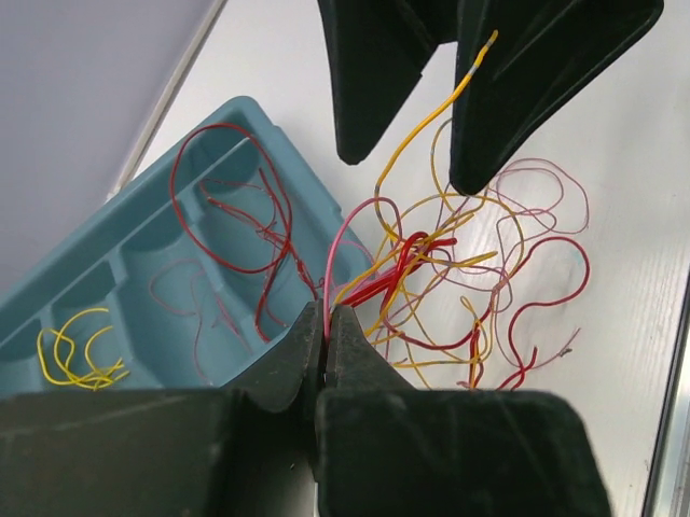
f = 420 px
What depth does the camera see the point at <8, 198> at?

~55.0 centimeters.

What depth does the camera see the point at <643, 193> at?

~36.9 centimeters.

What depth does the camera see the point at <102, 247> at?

~51.3 centimeters.

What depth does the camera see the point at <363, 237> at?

~45.5 centimeters.

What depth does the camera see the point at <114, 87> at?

~63.6 centimeters.

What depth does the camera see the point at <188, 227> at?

~42.8 centimeters.

